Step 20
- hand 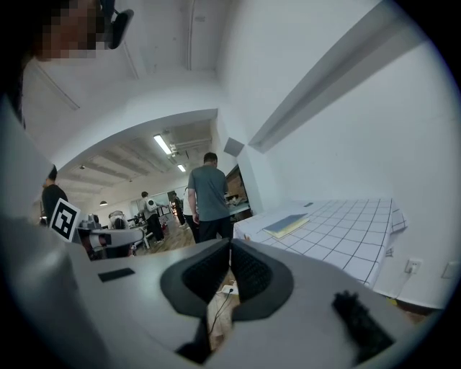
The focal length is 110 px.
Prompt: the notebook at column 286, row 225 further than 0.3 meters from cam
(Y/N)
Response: Y.

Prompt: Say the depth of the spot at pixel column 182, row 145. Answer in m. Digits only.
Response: 3.39

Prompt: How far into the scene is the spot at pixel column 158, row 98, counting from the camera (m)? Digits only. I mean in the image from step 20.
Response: 1.17

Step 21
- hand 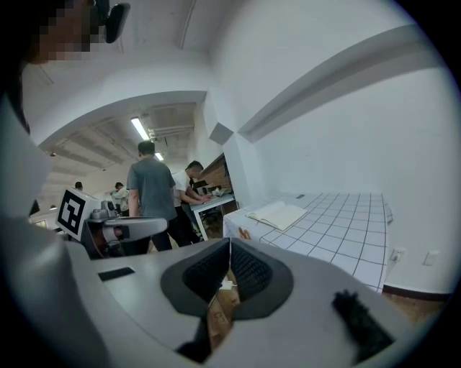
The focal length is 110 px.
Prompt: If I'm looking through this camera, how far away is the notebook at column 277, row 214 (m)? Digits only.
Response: 0.56

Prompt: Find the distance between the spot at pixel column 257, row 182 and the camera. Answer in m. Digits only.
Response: 1.18

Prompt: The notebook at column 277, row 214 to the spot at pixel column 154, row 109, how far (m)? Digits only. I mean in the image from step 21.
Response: 3.33

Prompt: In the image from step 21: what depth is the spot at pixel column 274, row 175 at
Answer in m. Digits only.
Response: 1.02

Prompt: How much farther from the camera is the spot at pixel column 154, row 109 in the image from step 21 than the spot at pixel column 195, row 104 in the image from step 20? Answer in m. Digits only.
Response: 0.77

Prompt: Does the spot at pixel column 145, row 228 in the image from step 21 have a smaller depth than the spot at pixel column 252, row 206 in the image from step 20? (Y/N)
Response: Y.

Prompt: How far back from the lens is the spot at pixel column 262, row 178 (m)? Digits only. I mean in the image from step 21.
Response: 1.19

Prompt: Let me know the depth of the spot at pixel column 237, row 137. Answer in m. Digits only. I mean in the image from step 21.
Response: 1.12

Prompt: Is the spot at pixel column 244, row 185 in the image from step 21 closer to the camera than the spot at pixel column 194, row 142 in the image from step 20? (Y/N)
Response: Y.

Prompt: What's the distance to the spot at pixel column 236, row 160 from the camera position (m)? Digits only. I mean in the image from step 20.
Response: 1.90

